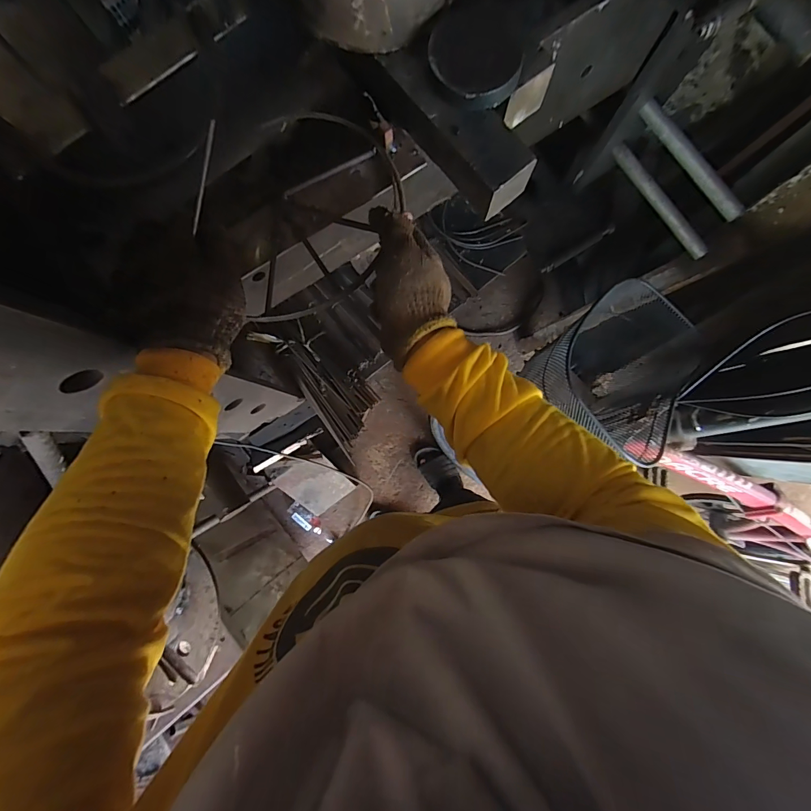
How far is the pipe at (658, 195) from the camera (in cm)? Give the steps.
Edge pixels: (615, 146), (702, 256)
Physical size ≈ 25.4 cm
Apparent size = √((702 − 615)² + (256 − 146)²) = 140 px
Focal length ≈ 400 px
Distance from the camera = focal length × physical size ÷ apparent size = 400 × 25.4 ÷ 140 = 72.6 cm
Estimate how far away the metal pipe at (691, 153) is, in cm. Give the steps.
Edge pixels: (643, 105), (739, 217)
Physical size ≈ 23.4 cm
Apparent size = √((739 − 643)² + (217 − 105)²) = 148 px
Distance from the camera = focal length × physical size ÷ apparent size = 400 × 23.4 ÷ 148 = 63.2 cm
